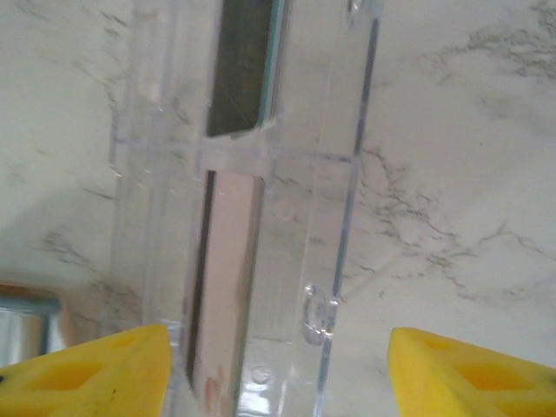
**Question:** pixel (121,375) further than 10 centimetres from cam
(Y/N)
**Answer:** N.

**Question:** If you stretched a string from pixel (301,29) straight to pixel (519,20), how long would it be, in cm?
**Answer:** 12

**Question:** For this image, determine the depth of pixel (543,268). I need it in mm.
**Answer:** 192

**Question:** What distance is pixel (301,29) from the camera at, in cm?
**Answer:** 18

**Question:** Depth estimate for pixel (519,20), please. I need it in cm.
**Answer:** 18

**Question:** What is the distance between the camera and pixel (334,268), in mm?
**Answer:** 191

